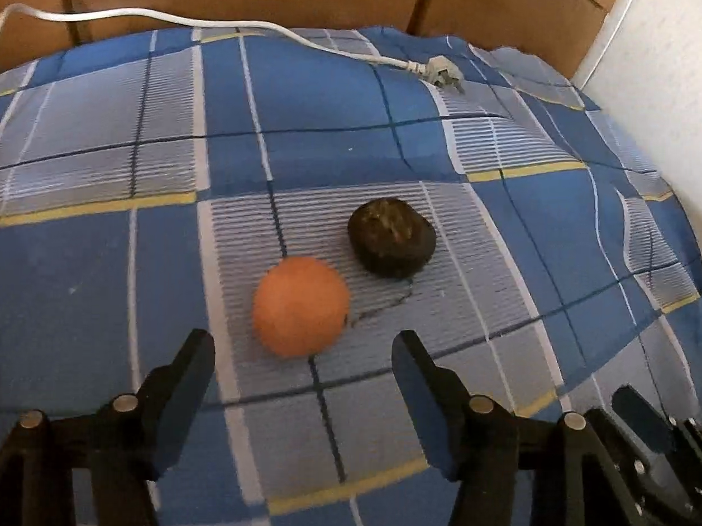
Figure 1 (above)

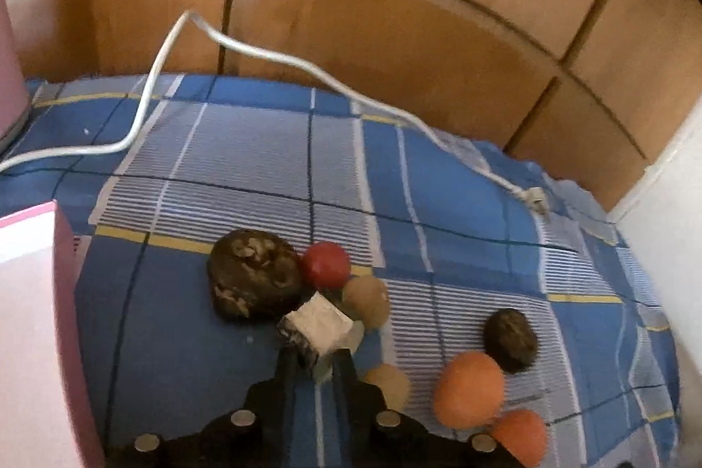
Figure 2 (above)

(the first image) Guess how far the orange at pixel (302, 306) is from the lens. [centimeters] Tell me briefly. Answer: The depth of the orange at pixel (302, 306) is 12.1 centimeters.
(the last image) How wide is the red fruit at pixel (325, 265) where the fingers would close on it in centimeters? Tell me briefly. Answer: In reality, the red fruit at pixel (325, 265) is 2.4 centimeters wide.
